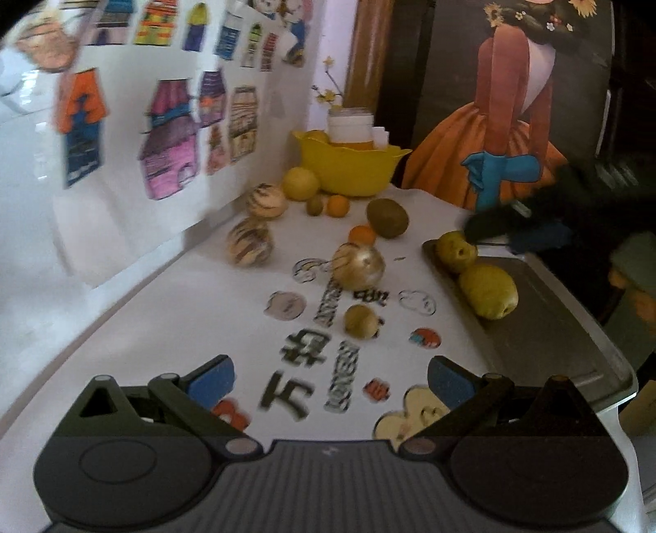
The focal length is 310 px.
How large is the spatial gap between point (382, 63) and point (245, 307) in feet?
1.900

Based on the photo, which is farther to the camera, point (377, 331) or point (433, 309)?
point (433, 309)

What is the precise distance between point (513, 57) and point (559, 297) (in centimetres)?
71.2

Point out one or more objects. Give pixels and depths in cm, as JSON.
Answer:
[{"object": "golden striped fruit", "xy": [359, 267], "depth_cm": 27.6}, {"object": "white table", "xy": [172, 312], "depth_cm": 22.9}, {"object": "small brownish fruit", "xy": [361, 322], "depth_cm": 23.4}]

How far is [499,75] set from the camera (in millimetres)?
594

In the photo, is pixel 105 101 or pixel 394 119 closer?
pixel 105 101

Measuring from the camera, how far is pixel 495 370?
8.74 inches

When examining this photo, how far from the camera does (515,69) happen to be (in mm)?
567

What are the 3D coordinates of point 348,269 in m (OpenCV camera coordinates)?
(0.016, -0.013, 0.276)

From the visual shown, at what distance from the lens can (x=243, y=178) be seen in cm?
38.4

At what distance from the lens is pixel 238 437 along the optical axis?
0.062 metres

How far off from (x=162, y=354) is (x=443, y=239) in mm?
315

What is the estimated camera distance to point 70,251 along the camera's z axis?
5.95 inches

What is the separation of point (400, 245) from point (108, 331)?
355 millimetres

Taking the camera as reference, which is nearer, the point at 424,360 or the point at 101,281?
the point at 101,281

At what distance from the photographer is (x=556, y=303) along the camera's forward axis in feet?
1.052

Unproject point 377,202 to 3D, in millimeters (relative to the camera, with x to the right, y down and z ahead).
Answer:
(64, -113, 405)

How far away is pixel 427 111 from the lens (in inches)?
28.14
